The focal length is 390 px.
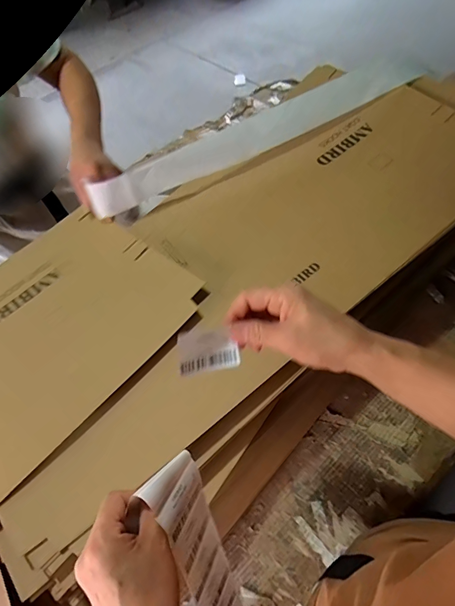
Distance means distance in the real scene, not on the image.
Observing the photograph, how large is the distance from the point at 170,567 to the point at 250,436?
271mm

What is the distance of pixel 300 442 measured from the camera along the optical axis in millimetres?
642

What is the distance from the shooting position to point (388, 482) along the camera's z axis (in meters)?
0.598

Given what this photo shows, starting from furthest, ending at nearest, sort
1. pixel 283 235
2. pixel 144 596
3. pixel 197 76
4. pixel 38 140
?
pixel 197 76 > pixel 38 140 > pixel 283 235 > pixel 144 596

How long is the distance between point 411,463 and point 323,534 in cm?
17.6

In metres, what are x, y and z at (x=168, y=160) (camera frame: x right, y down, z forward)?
(-0.091, -0.220, 0.603)

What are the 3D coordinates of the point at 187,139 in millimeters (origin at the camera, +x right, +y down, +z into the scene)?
(-104, -428, 1023)

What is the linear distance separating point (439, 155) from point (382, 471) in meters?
0.528

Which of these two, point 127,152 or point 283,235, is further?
point 127,152

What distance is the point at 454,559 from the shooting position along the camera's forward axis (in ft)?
0.775

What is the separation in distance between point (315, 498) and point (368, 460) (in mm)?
104

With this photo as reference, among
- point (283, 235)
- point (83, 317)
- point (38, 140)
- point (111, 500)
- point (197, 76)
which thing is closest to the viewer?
point (111, 500)

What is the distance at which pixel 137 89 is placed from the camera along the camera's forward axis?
2.085 meters

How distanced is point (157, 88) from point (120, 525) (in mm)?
2215

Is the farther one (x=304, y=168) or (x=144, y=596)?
(x=304, y=168)

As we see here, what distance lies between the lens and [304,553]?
564 millimetres

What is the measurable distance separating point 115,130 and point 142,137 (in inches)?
5.55

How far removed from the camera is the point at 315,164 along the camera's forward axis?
66.5cm

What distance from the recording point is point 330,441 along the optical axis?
641 mm

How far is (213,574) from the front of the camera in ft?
1.259

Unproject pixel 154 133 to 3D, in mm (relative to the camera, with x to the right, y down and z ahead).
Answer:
(-391, -904, 2084)

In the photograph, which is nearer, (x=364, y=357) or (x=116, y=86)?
(x=364, y=357)

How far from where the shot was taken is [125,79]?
6.978 ft
